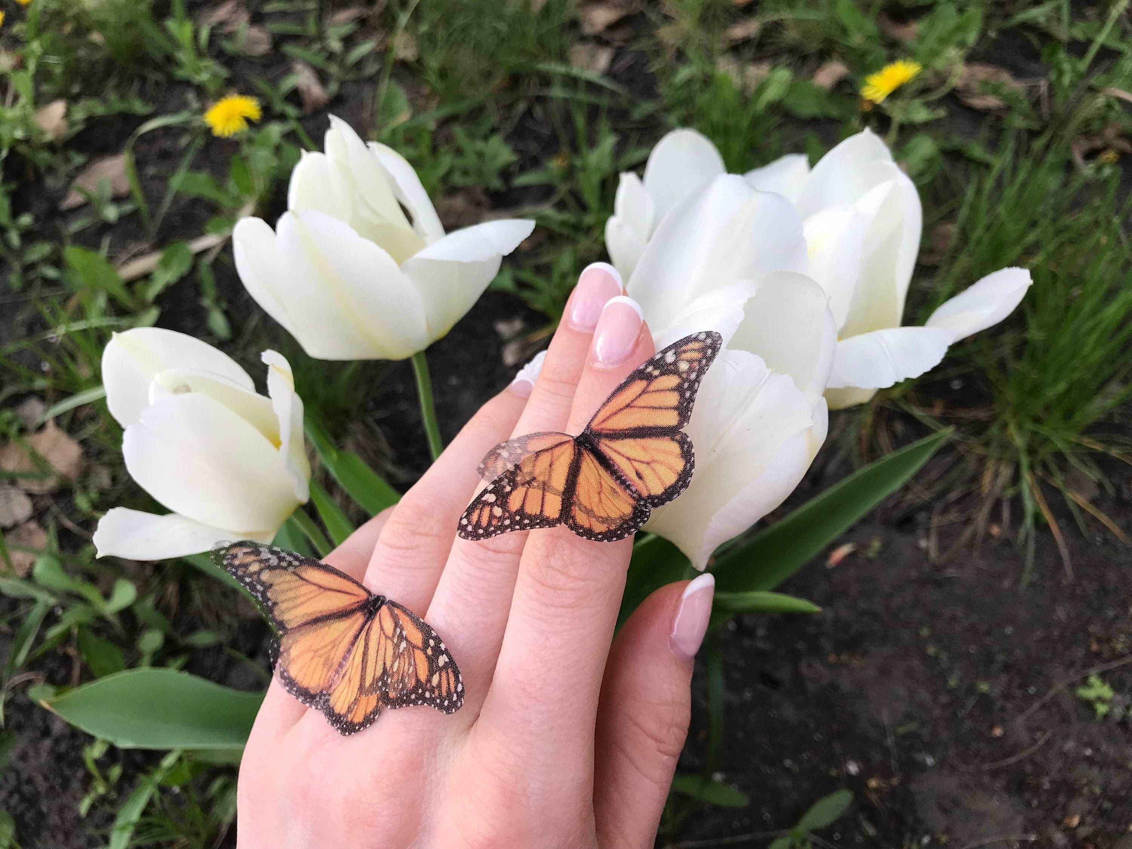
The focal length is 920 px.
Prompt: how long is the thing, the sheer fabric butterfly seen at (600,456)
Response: 0.06 meters.

